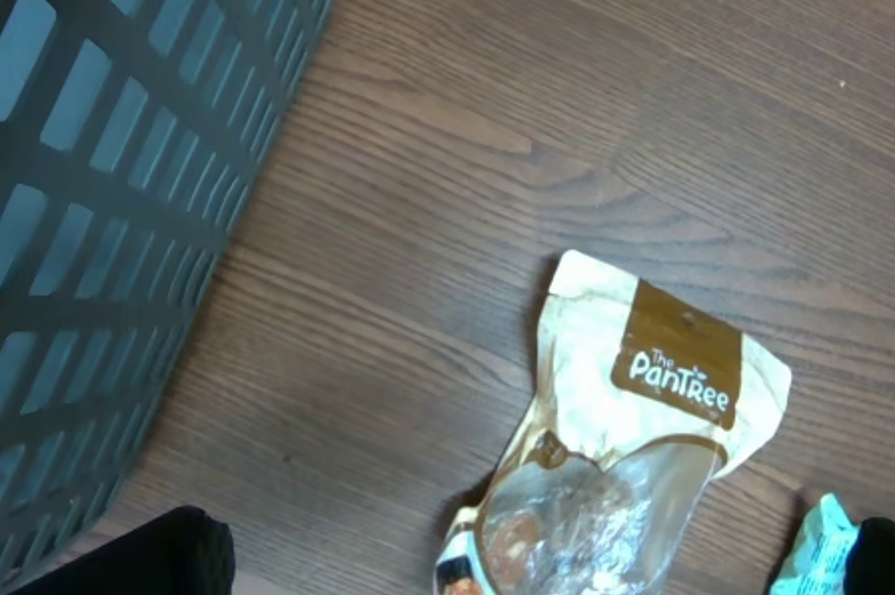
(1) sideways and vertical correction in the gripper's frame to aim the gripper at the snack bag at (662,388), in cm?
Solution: Shift 6.6 centimetres right and 10.6 centimetres down.
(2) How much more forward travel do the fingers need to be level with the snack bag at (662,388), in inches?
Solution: 8.3 inches in the pointing direction.
